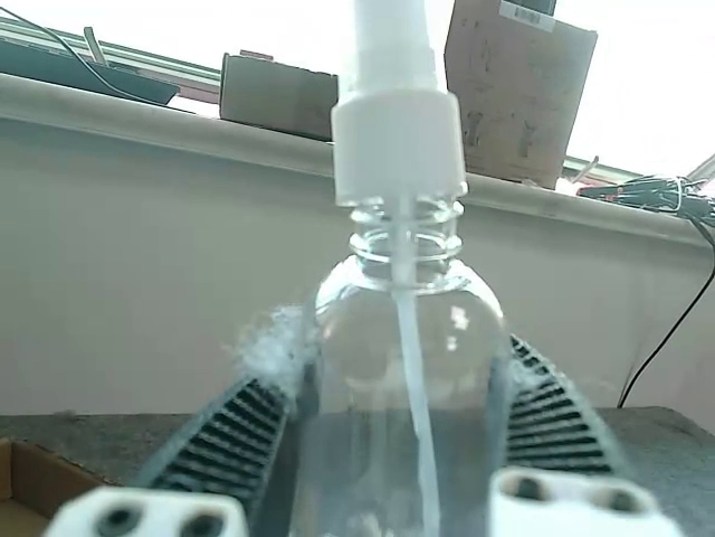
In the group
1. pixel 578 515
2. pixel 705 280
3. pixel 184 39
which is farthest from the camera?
pixel 184 39

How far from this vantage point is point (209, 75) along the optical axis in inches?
31.80

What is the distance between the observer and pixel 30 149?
38.4cm

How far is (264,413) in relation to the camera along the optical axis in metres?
0.103

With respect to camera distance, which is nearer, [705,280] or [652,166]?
[705,280]

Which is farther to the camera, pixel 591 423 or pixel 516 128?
pixel 516 128

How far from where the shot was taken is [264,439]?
0.099 m

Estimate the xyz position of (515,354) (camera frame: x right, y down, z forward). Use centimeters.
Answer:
(3.4, 1.8, 10.8)

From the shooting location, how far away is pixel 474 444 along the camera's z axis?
99 mm

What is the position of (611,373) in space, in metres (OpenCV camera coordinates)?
(0.317, 0.131, 0.630)

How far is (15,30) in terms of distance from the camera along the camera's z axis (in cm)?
68.6

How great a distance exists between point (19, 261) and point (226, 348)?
0.178 m

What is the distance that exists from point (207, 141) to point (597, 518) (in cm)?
38.9

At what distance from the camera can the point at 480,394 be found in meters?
0.100

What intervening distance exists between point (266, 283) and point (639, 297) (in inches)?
17.91

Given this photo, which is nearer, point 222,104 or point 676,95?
point 222,104

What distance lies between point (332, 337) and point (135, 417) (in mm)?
395

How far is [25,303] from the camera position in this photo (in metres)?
0.404

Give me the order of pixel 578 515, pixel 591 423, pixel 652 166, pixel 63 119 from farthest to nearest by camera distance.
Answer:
pixel 652 166 → pixel 63 119 → pixel 591 423 → pixel 578 515

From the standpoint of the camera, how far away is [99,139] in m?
0.398

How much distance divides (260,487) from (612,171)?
0.899 metres

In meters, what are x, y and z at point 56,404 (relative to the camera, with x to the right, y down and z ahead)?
(-0.253, 0.115, 0.426)

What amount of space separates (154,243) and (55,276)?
0.080 meters
